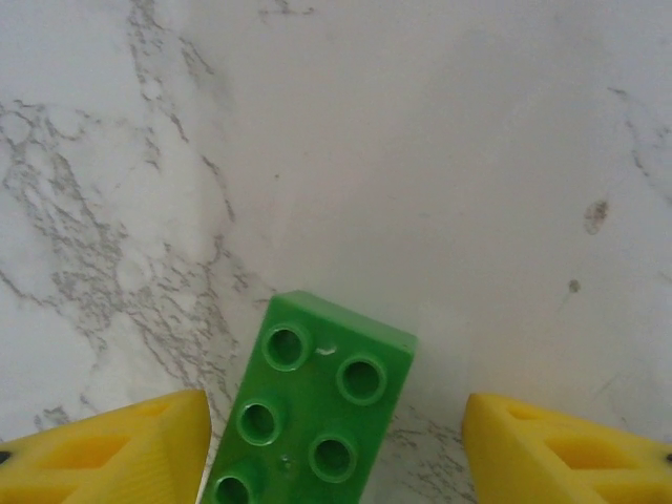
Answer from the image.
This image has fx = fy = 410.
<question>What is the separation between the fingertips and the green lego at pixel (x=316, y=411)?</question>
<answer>11 millimetres</answer>
